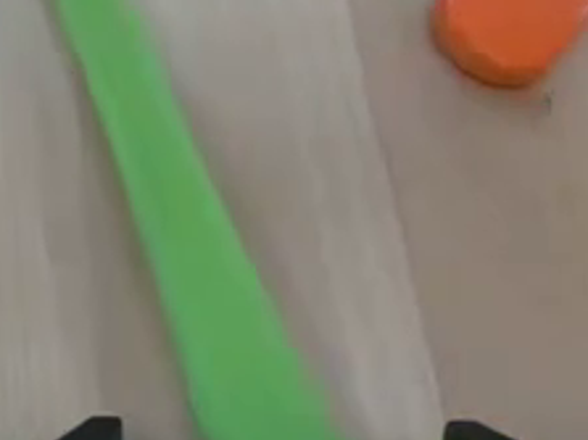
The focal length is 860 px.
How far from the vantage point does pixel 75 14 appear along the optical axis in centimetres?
13.3

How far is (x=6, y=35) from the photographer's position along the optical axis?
0.129 m

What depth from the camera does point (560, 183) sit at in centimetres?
14.6

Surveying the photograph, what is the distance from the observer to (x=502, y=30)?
15.0cm

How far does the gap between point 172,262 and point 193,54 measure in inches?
1.41

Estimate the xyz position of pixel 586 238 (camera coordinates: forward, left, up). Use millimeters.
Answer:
(143, -47, -3)

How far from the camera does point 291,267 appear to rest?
12.7cm

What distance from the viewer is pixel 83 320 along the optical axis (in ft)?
0.377

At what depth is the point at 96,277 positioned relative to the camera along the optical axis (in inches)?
4.64

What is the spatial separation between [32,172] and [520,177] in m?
0.077

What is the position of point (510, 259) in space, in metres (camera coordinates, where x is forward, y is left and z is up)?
(0.138, -0.033, -0.006)

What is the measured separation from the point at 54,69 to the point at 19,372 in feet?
0.154

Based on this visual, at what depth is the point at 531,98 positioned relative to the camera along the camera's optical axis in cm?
15.2

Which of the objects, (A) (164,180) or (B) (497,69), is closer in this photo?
(A) (164,180)

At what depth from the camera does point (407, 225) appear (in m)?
0.135

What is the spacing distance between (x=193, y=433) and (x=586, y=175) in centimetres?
8.0

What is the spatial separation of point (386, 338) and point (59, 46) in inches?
2.60

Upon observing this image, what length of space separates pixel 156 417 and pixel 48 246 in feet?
0.093

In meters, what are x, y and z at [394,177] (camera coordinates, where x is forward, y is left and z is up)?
(0.138, -0.015, 0.006)

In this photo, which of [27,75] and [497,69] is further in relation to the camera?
[497,69]
